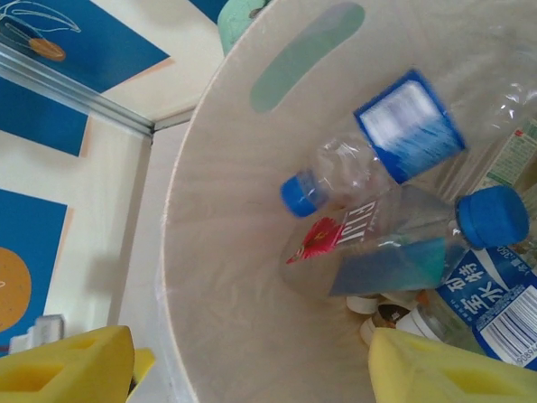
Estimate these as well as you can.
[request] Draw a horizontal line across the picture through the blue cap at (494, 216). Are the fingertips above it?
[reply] No.
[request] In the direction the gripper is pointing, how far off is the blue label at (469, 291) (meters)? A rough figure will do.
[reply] Approx. 0.10 m.
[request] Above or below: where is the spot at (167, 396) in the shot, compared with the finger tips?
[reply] Below.
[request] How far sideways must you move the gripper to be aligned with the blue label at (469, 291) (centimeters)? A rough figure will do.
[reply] 13 cm to the right.
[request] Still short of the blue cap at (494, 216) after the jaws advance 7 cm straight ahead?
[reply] Yes.
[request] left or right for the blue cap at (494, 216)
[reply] Right.
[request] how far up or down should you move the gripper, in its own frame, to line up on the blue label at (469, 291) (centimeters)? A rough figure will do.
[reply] 6 cm down.
